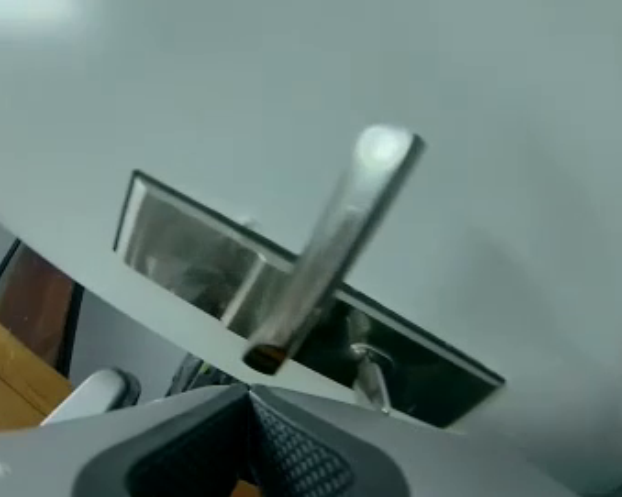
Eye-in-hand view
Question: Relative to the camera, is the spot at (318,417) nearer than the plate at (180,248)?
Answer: Yes

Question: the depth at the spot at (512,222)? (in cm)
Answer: About 16.9 centimeters.

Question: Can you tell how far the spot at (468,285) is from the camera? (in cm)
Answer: 18.5 centimeters from the camera.

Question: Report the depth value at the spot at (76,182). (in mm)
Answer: The camera is 163 millimeters from the spot at (76,182).

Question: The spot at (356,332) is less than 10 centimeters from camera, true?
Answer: No

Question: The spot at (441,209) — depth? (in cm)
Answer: Roughly 16.7 centimeters.

